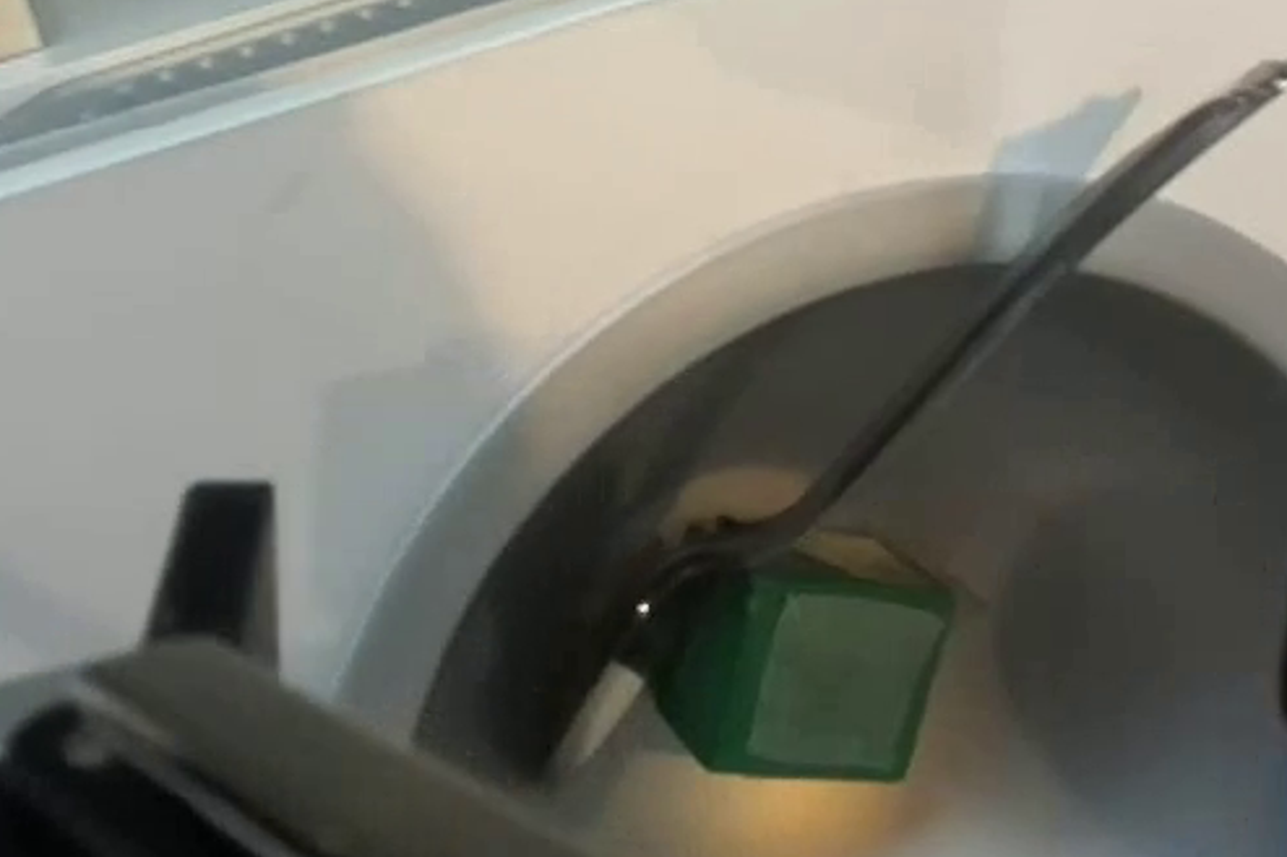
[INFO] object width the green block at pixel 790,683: 3.9 cm
